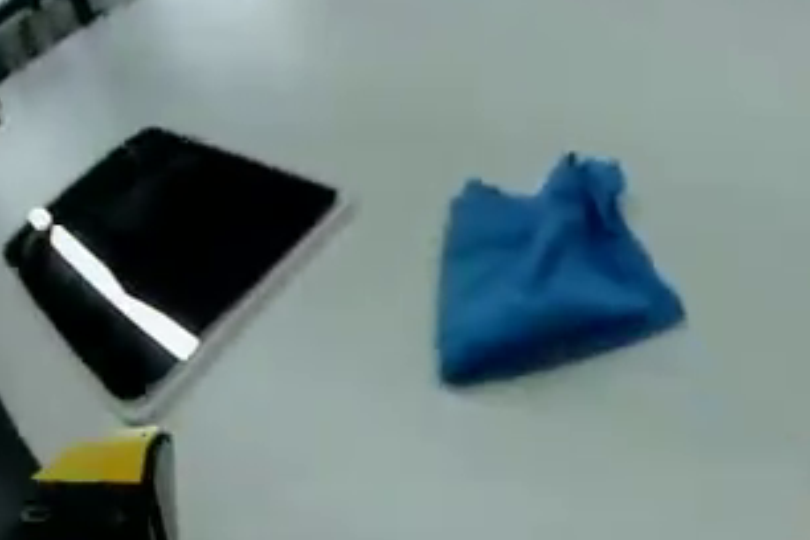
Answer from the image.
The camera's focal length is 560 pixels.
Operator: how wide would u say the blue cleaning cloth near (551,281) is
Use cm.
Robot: Approximately 8.7 cm
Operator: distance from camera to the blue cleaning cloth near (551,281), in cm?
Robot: Approximately 21.4 cm
